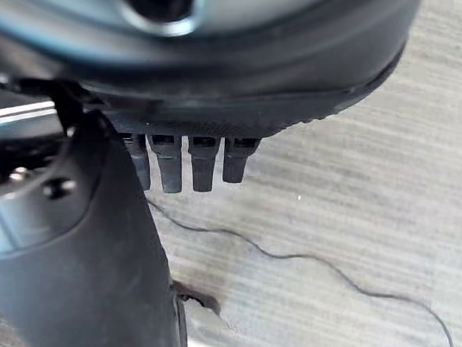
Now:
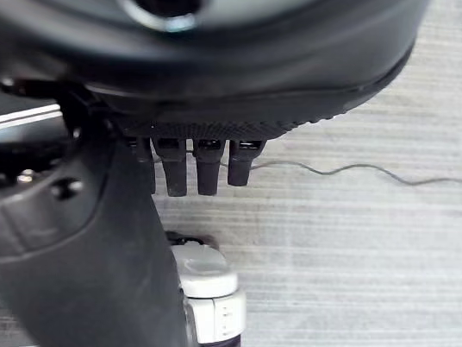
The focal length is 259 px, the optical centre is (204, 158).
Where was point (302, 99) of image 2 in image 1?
on the gripper
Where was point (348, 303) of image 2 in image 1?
out of view
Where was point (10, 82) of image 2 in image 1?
moved
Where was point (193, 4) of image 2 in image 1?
moved
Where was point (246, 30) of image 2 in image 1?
moved
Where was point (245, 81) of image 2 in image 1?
on the gripper
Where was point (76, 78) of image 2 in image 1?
on the gripper
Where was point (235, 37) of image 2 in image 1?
moved
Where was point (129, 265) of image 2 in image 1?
on the gripper
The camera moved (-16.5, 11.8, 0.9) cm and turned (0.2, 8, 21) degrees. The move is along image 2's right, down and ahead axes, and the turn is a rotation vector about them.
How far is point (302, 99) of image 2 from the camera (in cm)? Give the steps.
Match in image 1: it moves with the camera, so can't triangulate
Estimated depth ~ 7.3 cm
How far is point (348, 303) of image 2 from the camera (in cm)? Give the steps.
Match in image 1: out of view, so can't triangulate
Estimated depth ~ 61.1 cm
